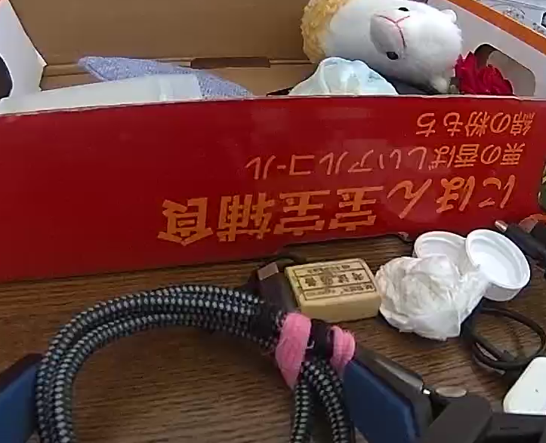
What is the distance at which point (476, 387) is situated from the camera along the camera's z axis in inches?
7.08

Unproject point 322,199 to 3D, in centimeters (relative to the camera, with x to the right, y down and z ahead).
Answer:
(1.8, -0.8, 21.2)

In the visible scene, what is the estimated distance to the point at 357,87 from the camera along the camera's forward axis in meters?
0.222

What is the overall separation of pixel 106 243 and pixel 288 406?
0.281 feet

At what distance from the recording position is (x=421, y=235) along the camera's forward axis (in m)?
0.224

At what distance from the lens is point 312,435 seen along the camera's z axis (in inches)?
6.11

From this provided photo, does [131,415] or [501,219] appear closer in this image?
[131,415]

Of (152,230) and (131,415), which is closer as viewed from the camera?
(131,415)

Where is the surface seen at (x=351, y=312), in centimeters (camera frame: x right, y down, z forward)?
(2.8, 3.2, 19.6)

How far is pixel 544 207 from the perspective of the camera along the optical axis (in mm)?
256

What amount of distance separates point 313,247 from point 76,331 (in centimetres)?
11.2

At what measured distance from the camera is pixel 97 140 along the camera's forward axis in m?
0.168

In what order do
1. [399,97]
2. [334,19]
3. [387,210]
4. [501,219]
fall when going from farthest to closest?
1. [334,19]
2. [501,219]
3. [387,210]
4. [399,97]

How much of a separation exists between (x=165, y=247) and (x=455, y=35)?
8.41 inches

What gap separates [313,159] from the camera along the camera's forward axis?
199mm

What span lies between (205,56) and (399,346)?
0.274 meters

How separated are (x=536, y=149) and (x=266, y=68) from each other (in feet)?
0.738

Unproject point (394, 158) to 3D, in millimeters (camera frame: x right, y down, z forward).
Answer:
(46, -23, 209)

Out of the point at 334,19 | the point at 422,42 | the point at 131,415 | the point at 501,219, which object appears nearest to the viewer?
the point at 131,415

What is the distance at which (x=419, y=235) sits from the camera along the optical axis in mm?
241

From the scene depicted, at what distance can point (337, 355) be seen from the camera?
0.153 meters

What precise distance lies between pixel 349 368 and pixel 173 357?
0.063m
